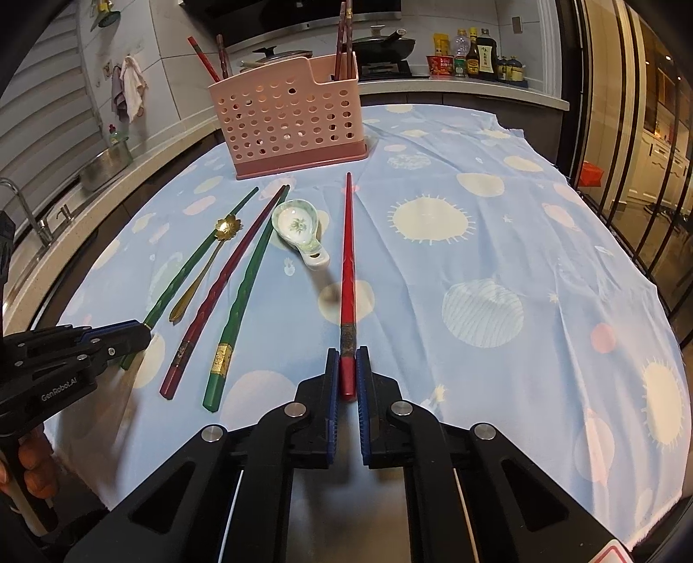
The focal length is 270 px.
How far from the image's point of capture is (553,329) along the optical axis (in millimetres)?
119

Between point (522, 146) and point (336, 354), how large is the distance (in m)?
0.431

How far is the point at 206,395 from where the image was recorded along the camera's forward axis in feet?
0.398

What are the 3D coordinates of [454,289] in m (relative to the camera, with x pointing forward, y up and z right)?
(0.151, 0.001, 0.063)

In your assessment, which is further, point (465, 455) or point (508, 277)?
point (508, 277)

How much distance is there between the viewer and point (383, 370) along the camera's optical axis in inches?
4.90

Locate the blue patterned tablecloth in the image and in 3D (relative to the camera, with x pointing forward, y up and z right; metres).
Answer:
(497, 242), at (0.173, 0.036, 0.110)

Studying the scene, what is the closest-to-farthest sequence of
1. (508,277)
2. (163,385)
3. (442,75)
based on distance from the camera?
1. (163,385)
2. (508,277)
3. (442,75)

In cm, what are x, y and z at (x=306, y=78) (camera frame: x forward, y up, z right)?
(23.0, 24.0, -4.7)

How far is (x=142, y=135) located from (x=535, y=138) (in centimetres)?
157.5

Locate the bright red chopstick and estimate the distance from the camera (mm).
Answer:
[347, 256], 181 mm

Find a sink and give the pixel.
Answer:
(103, 162)

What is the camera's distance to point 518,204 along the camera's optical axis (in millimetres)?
205

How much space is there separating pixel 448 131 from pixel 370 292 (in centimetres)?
37.0

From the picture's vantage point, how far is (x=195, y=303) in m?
0.176

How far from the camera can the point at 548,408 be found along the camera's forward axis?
0.093m

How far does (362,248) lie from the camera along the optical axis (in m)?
0.187

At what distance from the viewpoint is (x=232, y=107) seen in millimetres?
254

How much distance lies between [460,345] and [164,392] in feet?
0.556

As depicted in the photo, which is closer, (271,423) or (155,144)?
(271,423)
